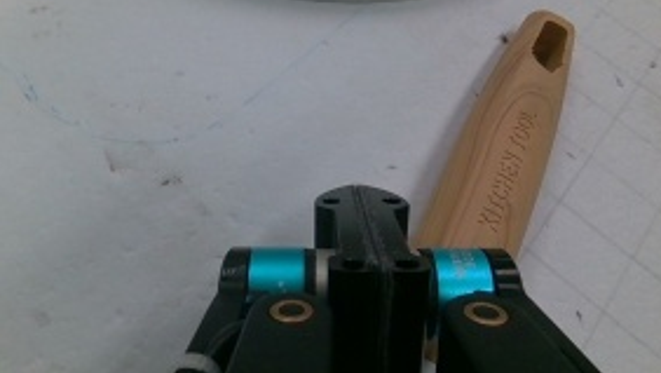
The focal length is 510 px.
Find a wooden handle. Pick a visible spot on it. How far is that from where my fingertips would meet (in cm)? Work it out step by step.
Where the fingertips would meet: pixel (350, 239), depth ~ 11.4 cm
Wooden handle: pixel (476, 214), depth ~ 10.6 cm
Ahead = object depth - fingertip depth = 10.6 - 11.4 = -0.8 cm
Right of the fingertips ~ 2.6 cm
Down from the fingertips ~ -0.6 cm
Straight-line distance = sqrt(ahead**2 + right**2 + down**2) = sqrt((-0.8)**2 + 2.6**2 + (-0.6)**2) = 2.8 cm
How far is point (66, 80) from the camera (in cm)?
13.4
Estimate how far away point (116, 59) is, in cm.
13.9
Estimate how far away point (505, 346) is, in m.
0.063
